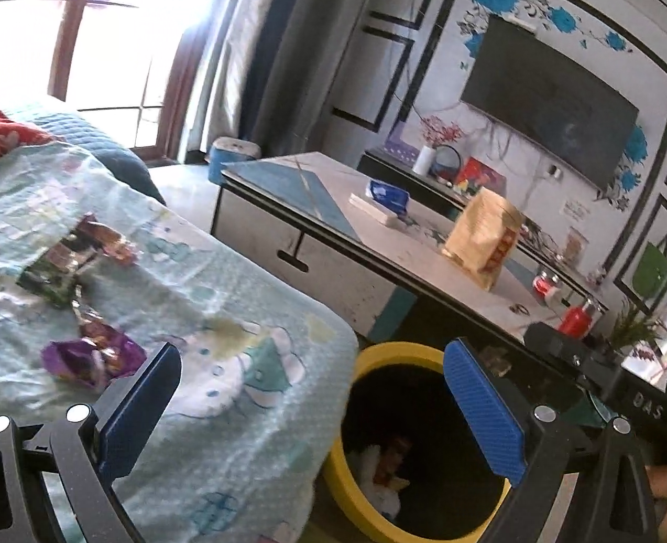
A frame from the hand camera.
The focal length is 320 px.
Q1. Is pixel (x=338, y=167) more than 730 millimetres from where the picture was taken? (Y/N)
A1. Y

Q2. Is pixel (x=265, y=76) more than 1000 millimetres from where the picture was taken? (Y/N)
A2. Y

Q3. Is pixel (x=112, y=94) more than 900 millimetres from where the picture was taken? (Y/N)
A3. Y

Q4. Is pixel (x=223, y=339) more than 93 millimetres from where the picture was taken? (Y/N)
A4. Y

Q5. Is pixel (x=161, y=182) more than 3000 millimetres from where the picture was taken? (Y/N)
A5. N

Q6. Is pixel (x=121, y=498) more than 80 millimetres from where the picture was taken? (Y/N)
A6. Y

